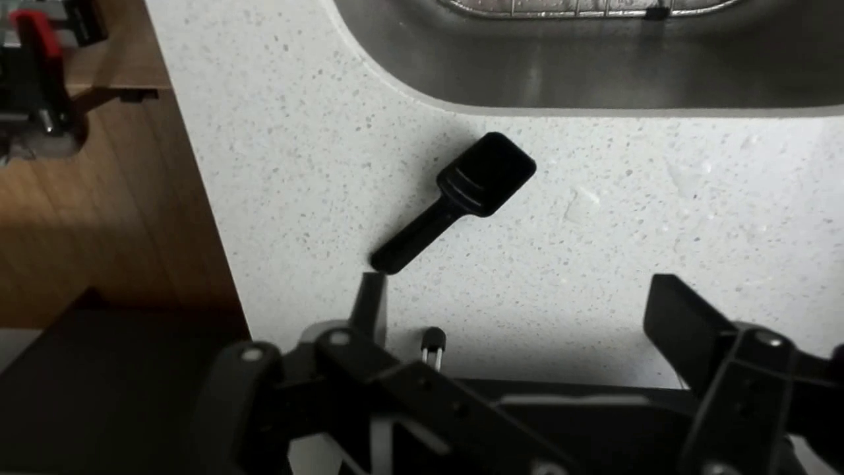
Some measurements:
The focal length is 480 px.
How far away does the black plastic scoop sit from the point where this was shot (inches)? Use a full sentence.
The estimated depth of the black plastic scoop from the camera is 12 inches.
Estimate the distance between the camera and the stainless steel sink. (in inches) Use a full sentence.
From the lens, the stainless steel sink is about 16 inches away.
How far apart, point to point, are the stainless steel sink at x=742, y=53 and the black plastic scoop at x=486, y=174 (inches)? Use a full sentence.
Taking depth into account, the stainless steel sink at x=742, y=53 and the black plastic scoop at x=486, y=174 are 11 inches apart.
